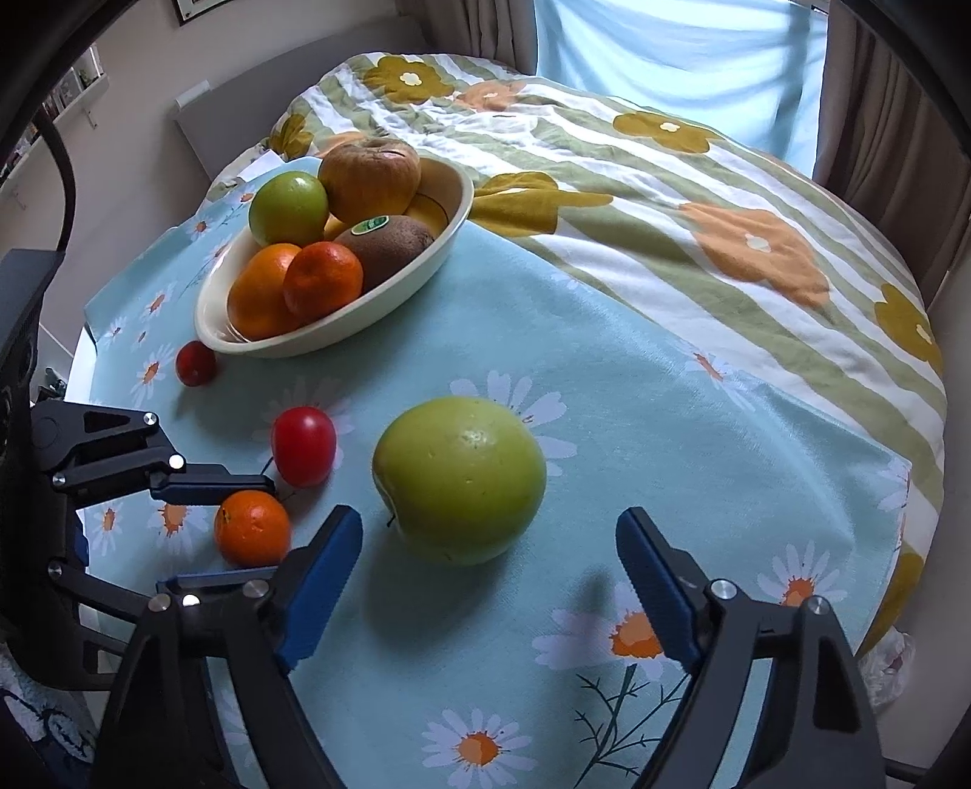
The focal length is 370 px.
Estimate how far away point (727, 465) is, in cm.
13.3
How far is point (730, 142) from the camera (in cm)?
58.3
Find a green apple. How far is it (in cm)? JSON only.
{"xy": [460, 472], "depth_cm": 9.8}
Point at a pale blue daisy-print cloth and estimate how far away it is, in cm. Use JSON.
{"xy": [497, 672], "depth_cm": 11.1}
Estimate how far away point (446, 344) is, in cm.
18.1
